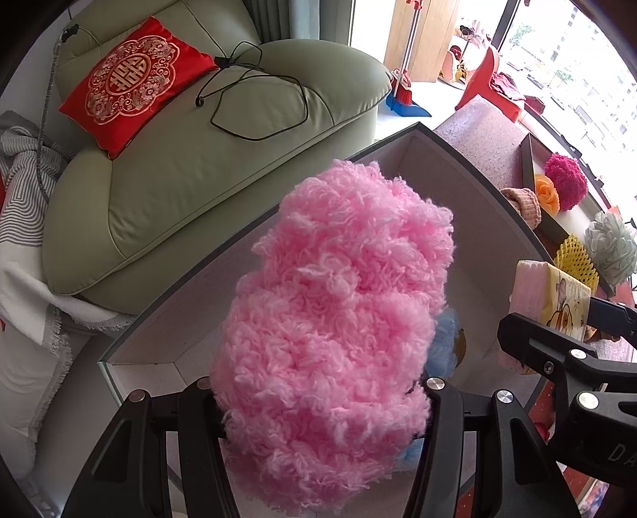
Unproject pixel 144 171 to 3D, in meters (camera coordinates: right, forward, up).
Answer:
(-0.366, 0.382, 0.210)

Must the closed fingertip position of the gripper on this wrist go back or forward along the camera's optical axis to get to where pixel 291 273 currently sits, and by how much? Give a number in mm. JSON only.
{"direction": "back", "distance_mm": 58}

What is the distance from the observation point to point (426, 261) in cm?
7.5

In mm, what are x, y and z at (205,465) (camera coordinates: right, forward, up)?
(-28, 41, -47)

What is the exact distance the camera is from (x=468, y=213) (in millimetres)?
181

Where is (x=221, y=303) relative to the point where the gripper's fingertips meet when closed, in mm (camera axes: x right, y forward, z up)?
(-71, 37, 12)

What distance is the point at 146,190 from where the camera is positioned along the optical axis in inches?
14.71

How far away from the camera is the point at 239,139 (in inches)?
15.91

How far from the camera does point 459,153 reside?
151 millimetres

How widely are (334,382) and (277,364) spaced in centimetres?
1.6

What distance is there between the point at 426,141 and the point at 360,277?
0.16 metres

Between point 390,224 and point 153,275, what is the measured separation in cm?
56.8

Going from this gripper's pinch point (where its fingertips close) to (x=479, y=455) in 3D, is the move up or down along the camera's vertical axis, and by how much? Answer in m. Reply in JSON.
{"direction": "down", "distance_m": 0.028}

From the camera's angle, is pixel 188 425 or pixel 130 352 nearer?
pixel 188 425

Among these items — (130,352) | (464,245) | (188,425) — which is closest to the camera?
(188,425)

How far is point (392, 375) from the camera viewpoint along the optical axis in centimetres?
6.2

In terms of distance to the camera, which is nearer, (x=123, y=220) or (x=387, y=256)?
(x=387, y=256)

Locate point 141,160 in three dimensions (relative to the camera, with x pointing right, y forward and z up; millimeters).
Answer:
(-396, 393, 246)

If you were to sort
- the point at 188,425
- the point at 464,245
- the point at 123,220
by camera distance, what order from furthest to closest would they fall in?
the point at 123,220
the point at 464,245
the point at 188,425

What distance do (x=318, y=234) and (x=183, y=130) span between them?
522 mm

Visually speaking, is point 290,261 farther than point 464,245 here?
No

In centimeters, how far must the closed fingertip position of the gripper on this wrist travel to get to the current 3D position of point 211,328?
11.2

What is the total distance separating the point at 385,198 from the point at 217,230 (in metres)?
0.50

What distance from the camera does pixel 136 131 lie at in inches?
17.46

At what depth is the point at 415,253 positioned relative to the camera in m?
0.07

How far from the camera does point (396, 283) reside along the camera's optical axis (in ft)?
0.23
